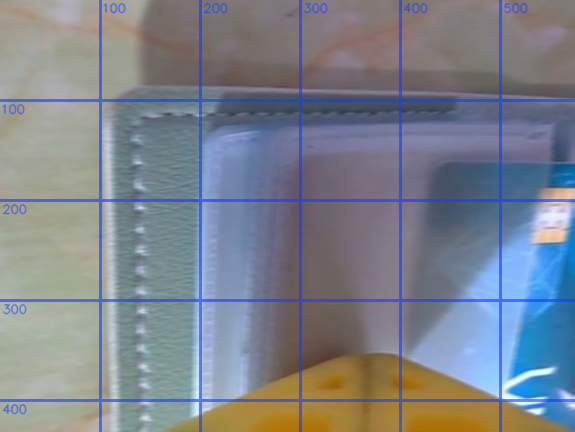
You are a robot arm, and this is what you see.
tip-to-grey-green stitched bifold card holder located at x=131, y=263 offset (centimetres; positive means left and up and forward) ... [+3, +3, -1]
